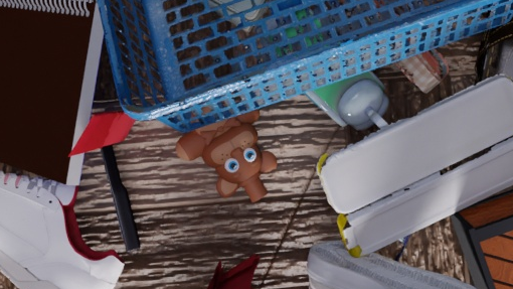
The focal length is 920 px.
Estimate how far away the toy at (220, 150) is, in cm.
92.6
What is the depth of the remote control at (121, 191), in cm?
94.0
